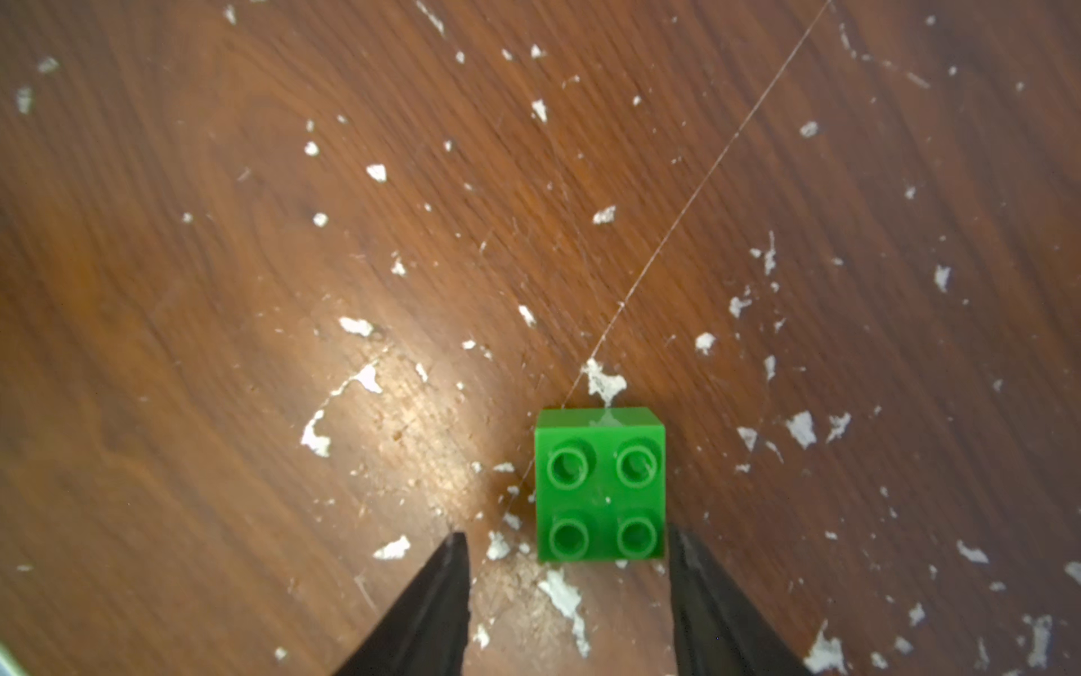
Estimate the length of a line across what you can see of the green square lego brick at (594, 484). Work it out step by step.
Physical size ~ 3.1 cm
Opposite edges: (536, 485), (664, 483)
Apparent size = sqrt((664 - 536)**2 + (485 - 483)**2) = 128 px
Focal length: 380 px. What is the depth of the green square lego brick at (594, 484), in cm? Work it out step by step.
Depth = focal length * physical size / apparent size = 380 * 3.1 / 128 = 9.2 cm
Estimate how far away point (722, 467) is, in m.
0.111
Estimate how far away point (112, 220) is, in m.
0.105
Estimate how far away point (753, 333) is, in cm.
10.8
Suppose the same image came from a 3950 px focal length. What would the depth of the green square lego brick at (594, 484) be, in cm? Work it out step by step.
Depth = focal length * physical size / apparent size = 3950 * 3.1 / 128 = 95.7 cm
